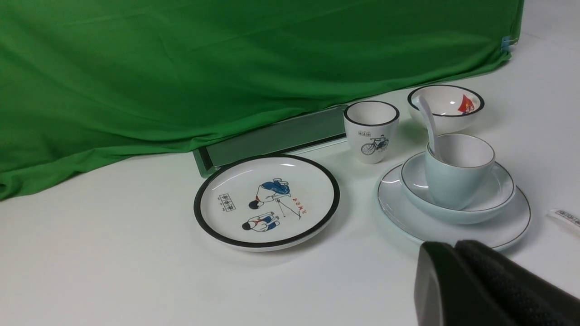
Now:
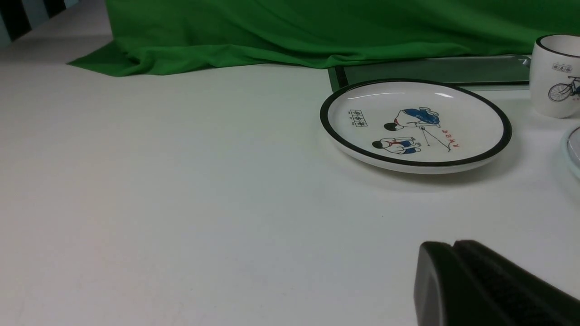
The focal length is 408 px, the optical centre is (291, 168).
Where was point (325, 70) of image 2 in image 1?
[190, 153]
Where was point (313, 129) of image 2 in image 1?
[191, 222]
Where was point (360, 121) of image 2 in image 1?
[229, 205]
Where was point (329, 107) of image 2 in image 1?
[200, 202]
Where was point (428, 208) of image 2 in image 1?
[292, 276]
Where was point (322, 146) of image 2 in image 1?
[202, 238]
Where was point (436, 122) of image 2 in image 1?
[287, 192]
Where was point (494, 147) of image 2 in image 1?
[329, 211]
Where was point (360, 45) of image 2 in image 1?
[215, 123]
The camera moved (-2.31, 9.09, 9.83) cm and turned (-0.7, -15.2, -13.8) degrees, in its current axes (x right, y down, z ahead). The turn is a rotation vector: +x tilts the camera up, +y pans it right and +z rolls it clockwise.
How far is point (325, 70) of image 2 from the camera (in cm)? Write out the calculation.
Match in image 1: (190, 153)
Lens distortion: small
With the camera's turn undone = (190, 153) rotated by (0.7, 15.2, 13.8) degrees = (306, 138)
Disparity in y = 138 - 70 = 68 px
Pixels from centre = 138 - 168 = -30 px
Depth = (focal length * move down - pixels from centre * move ahead) / disparity = (408 * 9.09 - (-30) * 9.83) / 68 = (3708.72 - (-294.9)) / 68 = 4003.62 / 68 = 58.9 cm
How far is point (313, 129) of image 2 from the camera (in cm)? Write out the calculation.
Match in image 1: (191, 222)
Lens distortion: small
With the camera's turn undone = (191, 222) rotated by (0.7, 15.2, 13.8) degrees = (291, 204)
Disparity in y = 204 - 129 = 75 px
Pixels from centre = 204 - 168 = 36 px
Depth = (focal length * move down - pixels from centre * move ahead) / disparity = (408 * 9.09 - 36 * 9.83) / 75 = (3708.72 - 353.88) / 75 = 3354.84 / 75 = 44.7 cm
